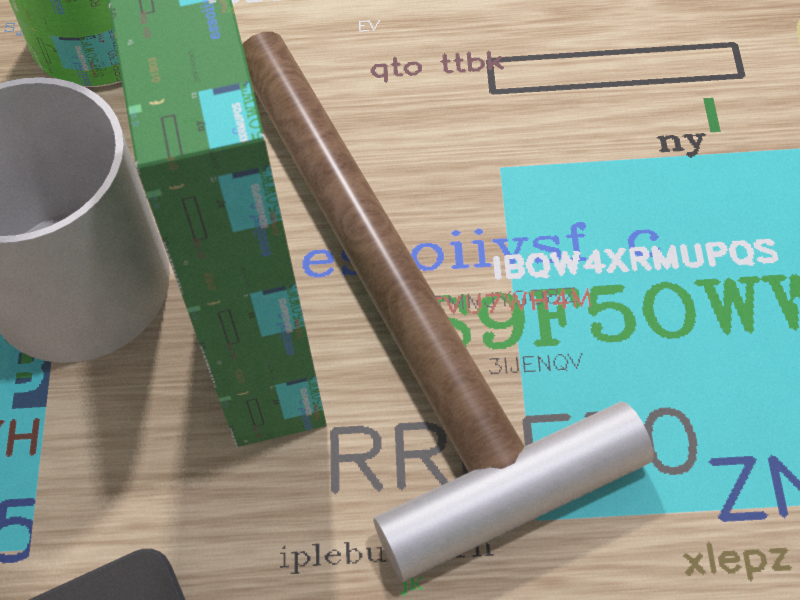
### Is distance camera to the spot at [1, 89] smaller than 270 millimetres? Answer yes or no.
no

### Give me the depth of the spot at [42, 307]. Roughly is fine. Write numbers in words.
five hundred thirty-three millimetres

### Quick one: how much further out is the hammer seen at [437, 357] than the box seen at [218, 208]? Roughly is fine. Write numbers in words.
one hundred twenty-five millimetres

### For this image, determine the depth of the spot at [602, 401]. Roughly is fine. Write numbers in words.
five hundred forty-nine millimetres

